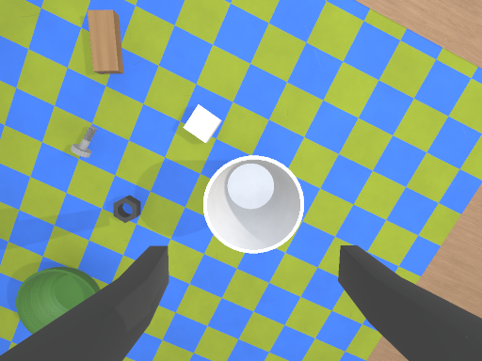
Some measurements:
Input: How far must you still advance to be level with the bowl at x=52, y=295, in inches? Round it. Write numbers in words.
Output: eight inches
Input: Quick one: fingertip distance to the nut at x=122, y=213, in inches? Round it. Write numbers in words.
Output: nine inches
Input: What's the left-right and up-down distance between where the gripper is pointing and point x=206, y=266, in inches? Round it. Write numbers in words.
Output: left by two inches, down by four inches
Input: Left/right offset of the bolt at x=84, y=143 with respect to the end effector, in inches? Round it. Write numbers in words.
Output: left by seven inches
Input: To grab the block at x=105, y=41, do I steer left or right?
Output: left
Input: How far is the bowl at x=52, y=295 laterally from where the fingertips are, in inches? Round it. Write numbers in words.
Output: left by nine inches
Input: I need to line up with point x=55, y=308. How far sideways, in inches? Round it. Write numbers in words.
Output: left by nine inches
